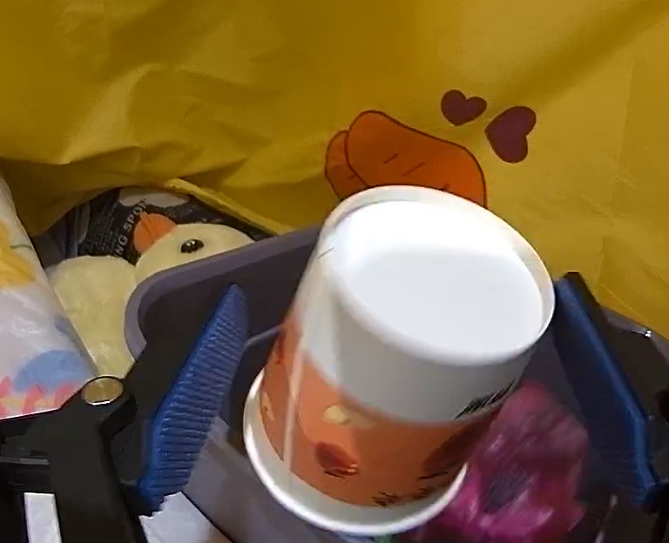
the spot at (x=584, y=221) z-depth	399 mm
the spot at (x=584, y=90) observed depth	353 mm
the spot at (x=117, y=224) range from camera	510 mm
